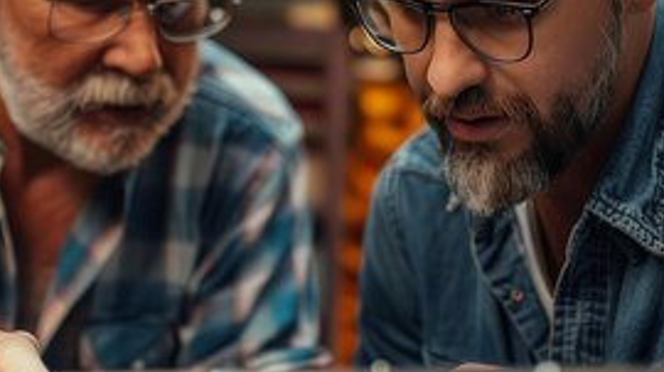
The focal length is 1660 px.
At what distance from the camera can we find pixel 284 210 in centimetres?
205

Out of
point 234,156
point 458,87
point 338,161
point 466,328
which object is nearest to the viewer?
point 458,87

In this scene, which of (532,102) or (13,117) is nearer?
(532,102)

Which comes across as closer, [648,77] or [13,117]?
[648,77]

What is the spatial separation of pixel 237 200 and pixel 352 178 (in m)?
3.91

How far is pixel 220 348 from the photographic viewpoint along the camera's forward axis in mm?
1980

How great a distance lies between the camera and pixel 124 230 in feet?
6.46

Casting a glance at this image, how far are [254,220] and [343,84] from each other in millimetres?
3483

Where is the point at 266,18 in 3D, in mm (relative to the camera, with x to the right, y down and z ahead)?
(-240, -617, 6110)

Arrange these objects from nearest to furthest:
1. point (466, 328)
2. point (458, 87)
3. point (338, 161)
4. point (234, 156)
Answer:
point (458, 87) → point (466, 328) → point (234, 156) → point (338, 161)

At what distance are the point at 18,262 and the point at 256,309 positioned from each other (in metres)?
0.29

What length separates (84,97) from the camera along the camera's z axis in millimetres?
1836

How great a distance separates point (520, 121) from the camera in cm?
138

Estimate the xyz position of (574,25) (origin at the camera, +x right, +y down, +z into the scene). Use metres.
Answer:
(0.20, -0.13, 1.38)

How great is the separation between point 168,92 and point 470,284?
432 millimetres

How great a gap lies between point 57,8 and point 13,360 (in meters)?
0.91

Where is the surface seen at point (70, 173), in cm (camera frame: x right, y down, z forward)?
(-32, -2, 203)

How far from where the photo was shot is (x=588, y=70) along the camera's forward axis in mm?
1397

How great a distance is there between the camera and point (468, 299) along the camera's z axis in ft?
5.42

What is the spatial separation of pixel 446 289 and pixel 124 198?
1.52ft

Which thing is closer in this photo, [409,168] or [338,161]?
[409,168]

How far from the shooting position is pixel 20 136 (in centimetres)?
200

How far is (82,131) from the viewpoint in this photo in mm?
1861
